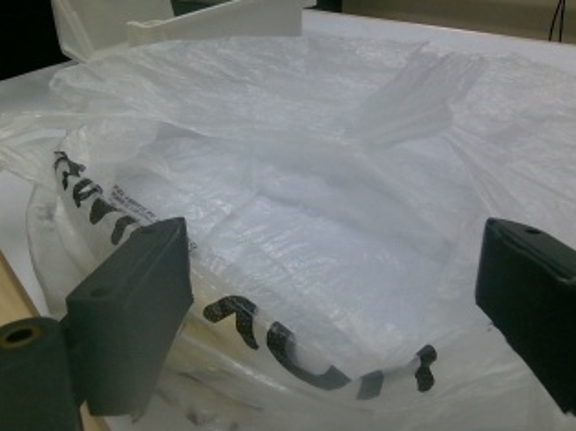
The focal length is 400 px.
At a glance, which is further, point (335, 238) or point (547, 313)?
point (335, 238)

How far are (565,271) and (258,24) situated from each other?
0.378 metres

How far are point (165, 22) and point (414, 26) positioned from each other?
0.328 m

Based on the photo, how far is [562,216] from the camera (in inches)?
8.64

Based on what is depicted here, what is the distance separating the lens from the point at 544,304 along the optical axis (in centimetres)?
7.3

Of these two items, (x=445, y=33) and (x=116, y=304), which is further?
(x=445, y=33)

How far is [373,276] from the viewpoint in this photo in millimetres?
197

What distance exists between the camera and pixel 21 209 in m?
0.295

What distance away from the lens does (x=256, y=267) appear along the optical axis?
0.204 m

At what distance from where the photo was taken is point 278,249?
21.4cm

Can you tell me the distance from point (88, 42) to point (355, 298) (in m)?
0.526

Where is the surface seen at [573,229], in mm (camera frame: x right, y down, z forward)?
(156, 8, 212)

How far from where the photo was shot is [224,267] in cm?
20.5

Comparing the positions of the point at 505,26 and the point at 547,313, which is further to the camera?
the point at 505,26

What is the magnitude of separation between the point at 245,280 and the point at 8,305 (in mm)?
148

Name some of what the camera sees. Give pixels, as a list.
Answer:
- bag (295, 179)

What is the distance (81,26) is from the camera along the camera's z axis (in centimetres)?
51.8

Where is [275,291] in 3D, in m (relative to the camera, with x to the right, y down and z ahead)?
(-0.006, 0.036, 0.190)
